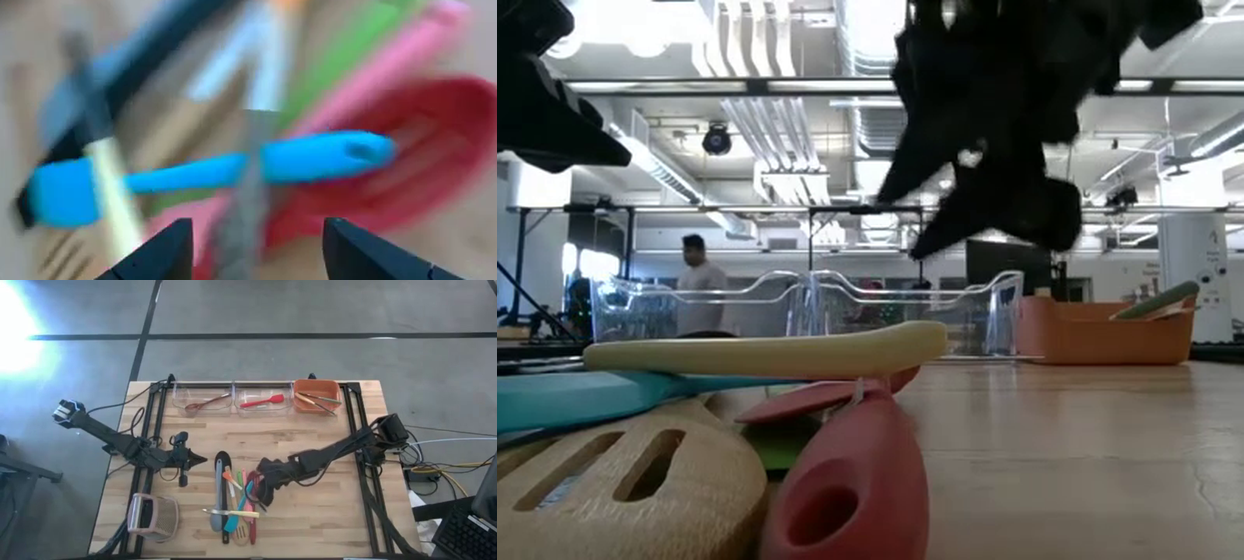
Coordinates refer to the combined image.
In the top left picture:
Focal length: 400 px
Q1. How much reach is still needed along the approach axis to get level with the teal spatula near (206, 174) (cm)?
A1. 7.5 centimeters

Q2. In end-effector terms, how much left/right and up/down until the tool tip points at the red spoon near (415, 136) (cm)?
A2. 6.1 centimeters right, then 1.4 centimeters up

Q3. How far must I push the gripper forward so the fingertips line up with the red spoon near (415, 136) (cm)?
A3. 5.3 centimeters

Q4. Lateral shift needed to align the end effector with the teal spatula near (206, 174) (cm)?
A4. 2.1 centimeters left

